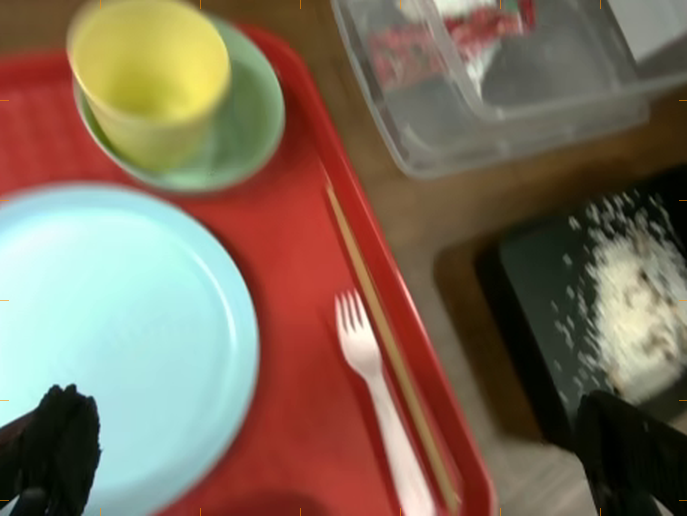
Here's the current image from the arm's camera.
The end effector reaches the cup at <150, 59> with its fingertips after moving 4.2 inches left, 1.8 inches up and 8.8 inches forward.
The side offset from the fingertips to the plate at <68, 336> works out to 6.0 inches left.
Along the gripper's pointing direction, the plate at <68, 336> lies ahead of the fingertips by 6.1 inches.
